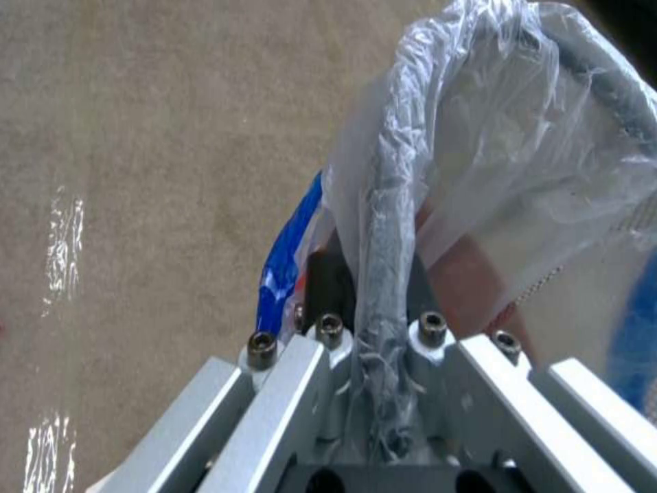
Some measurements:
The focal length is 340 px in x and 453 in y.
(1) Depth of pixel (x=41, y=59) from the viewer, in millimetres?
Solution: 550 millimetres.
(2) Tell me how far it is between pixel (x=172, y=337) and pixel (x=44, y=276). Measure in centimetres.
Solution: 16.8 centimetres.
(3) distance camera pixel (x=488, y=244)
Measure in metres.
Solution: 0.188 metres.
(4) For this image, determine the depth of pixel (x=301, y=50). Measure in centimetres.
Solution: 82.3 centimetres.
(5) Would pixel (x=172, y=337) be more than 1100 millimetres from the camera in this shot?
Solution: No.
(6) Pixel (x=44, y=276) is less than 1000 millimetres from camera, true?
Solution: Yes.
